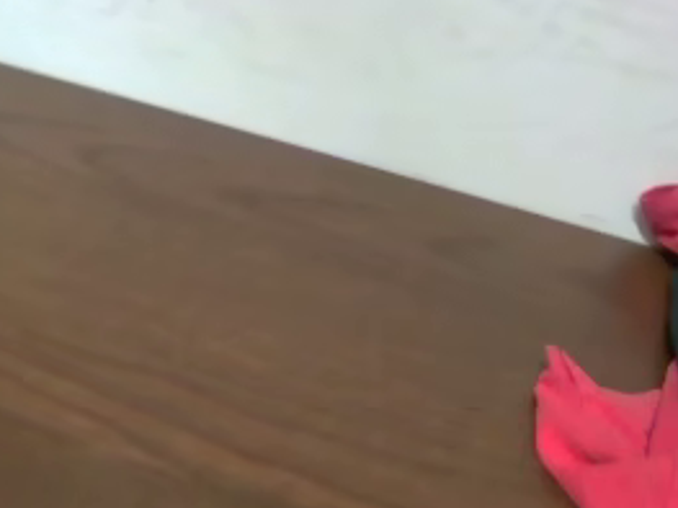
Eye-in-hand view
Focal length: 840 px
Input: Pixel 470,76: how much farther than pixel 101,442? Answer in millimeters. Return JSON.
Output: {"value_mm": 255}
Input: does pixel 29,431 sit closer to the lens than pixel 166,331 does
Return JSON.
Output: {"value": true}
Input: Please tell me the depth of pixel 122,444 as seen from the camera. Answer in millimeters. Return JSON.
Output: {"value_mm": 333}
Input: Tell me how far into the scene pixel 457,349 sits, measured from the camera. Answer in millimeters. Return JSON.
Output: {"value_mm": 452}
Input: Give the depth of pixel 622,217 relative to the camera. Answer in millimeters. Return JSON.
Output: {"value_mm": 615}
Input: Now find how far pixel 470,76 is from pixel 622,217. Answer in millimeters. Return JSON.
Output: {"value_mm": 150}
